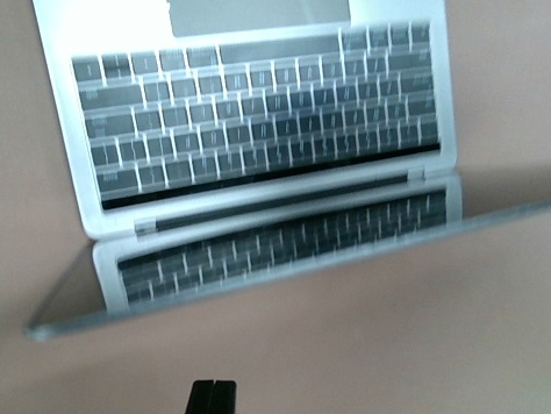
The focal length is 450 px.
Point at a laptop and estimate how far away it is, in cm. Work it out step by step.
Pixel: (233, 86)
Opposite edges: (56, 102), (449, 71)
Span in pixels = √((449 − 56)² + (102 − 71)²) = 394 px
Physical span ≈ 30.2 cm
Distance from the camera = focal length × physical span / span in pixels = 450 × 30.2 / 394 = 34.5 cm
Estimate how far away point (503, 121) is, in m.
0.390
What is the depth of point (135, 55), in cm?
30.0
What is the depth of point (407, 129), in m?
0.363
